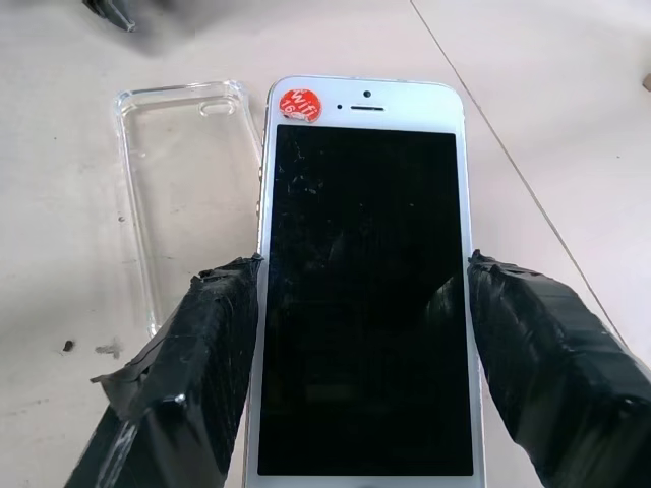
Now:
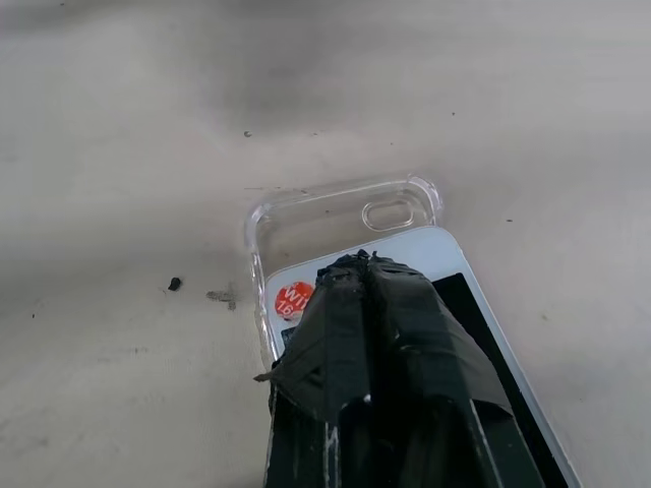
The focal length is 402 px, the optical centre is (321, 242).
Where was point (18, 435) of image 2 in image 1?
out of view
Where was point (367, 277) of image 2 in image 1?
on the gripper
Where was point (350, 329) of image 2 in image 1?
on the gripper
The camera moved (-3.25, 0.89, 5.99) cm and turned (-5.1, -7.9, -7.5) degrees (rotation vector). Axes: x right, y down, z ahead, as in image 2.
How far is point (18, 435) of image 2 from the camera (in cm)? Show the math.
Same point in image 1: out of view, so can't triangulate
Depth: about 7.9 cm
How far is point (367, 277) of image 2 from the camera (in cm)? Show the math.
Same point in image 1: it moves with the camera, so can't triangulate
Depth: about 8.5 cm
